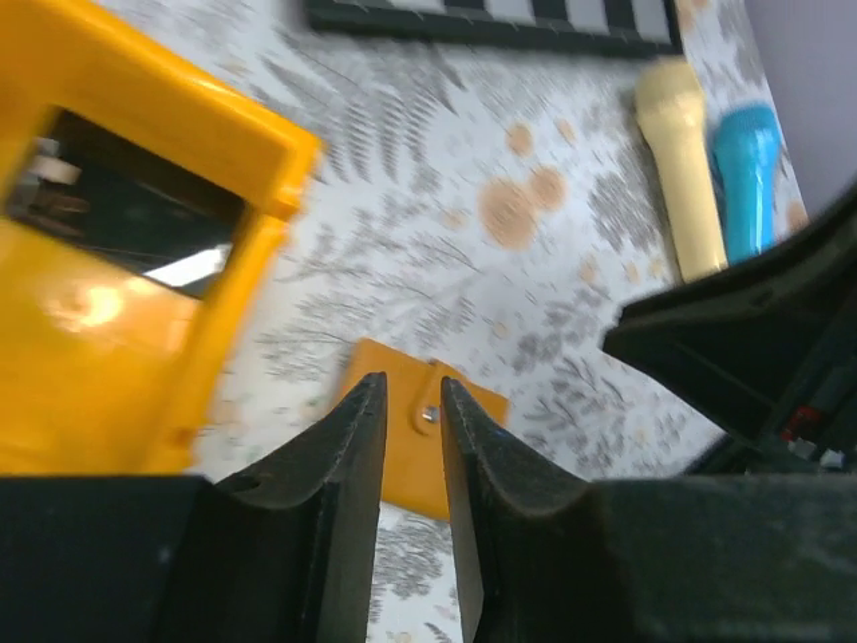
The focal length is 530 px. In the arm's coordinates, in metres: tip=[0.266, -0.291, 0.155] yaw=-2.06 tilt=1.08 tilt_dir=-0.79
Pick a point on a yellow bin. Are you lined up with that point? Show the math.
Yellow bin: pixel (153, 184)
Going straight down, the gripper lands at: (282, 390)
Error right in the image ≈ -0.066 m
Error up in the image ≈ 0.094 m
Image right, in the arm's axes = (cos(yaw), sin(yaw)) = (cos(-2.06), sin(-2.06)) = (-0.470, -0.883)
Image up, in the arm's axes = (-sin(yaw), cos(yaw)) = (0.883, -0.470)
Move = error right × image right + error up × image up = -0.066 × (-0.470, -0.883) + 0.094 × (0.883, -0.470) = (0.114, 0.014) m
Goal = tip + move = (0.266, -0.291) + (0.114, 0.014) = (0.380, -0.277) m
Length of the move = √(0.114² + 0.014²) = 0.115 m
Lined up (within 0.02 m)? 0.115 ≥ 0.02, so no
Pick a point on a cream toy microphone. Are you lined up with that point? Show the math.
Cream toy microphone: pixel (671, 99)
Going straight down, the gripper lands at: (282, 390)
Error right in the image ≈ 0.261 m
Error up in the image ≈ 0.209 m
Image right, in the arm's axes = (cos(yaw), sin(yaw)) = (cos(-2.06), sin(-2.06)) = (-0.470, -0.883)
Image up, in the arm's axes = (-sin(yaw), cos(yaw)) = (0.883, -0.470)
Move = error right × image right + error up × image up = 0.261 × (-0.470, -0.883) + 0.209 × (0.883, -0.470) = (0.062, -0.329) m
Goal = tip + move = (0.266, -0.291) + (0.062, -0.329) = (0.328, -0.620) m
Length of the move = √(0.062² + (-0.329)²) = 0.335 m
Lined up (within 0.02 m)? 0.335 ≥ 0.02, so no
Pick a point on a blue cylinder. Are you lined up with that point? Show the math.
Blue cylinder: pixel (747, 139)
Going straight down, the gripper lands at: (282, 390)
Error right in the image ≈ 0.359 m
Error up in the image ≈ 0.203 m
Image right, in the arm's axes = (cos(yaw), sin(yaw)) = (cos(-2.06), sin(-2.06)) = (-0.470, -0.883)
Image up, in the arm's axes = (-sin(yaw), cos(yaw)) = (0.883, -0.470)
Move = error right × image right + error up × image up = 0.359 × (-0.470, -0.883) + 0.203 × (0.883, -0.470) = (0.011, -0.412) m
Goal = tip + move = (0.266, -0.291) + (0.011, -0.412) = (0.277, -0.703) m
Length of the move = √(0.011² + (-0.412)²) = 0.412 m
Lined up (within 0.02 m)? 0.412 ≥ 0.02, so no
